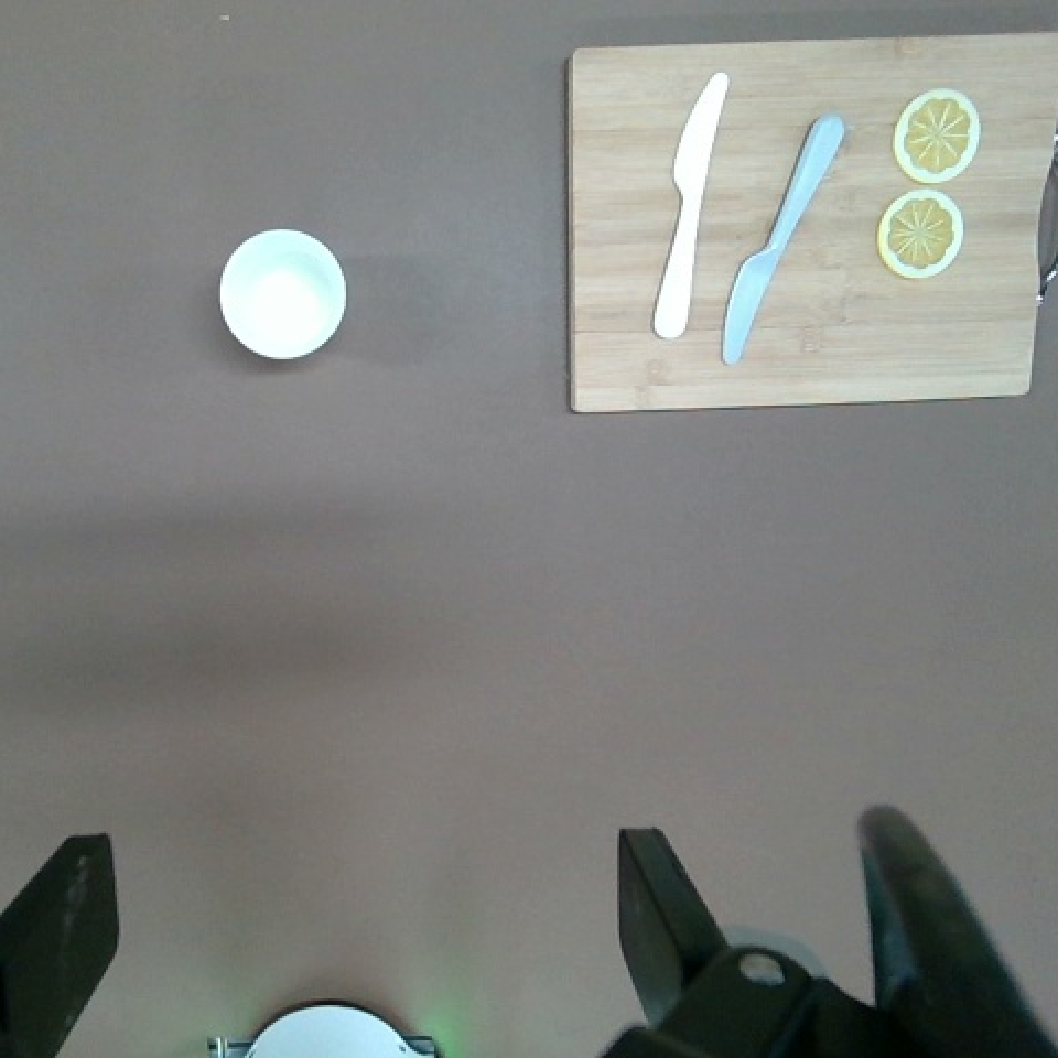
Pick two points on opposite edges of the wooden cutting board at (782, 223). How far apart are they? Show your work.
Real size ≈ 32.3 cm
Opposite edges: (572, 231), (1039, 214)
Size in pixels = √((1039 − 572)² + (231 − 214)²) = 467 px
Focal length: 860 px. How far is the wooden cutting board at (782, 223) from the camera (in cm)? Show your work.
Depth = focal length × real size ÷ size in pixels = 860 × 32.3 ÷ 467 = 59.5 cm
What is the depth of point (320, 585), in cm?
63.2
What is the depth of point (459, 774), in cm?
66.1
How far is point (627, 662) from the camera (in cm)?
64.6
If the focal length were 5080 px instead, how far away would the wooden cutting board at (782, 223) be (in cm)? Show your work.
Depth = focal length × real size ÷ size in pixels = 5080 × 32.3 ÷ 467 = 351.4 cm
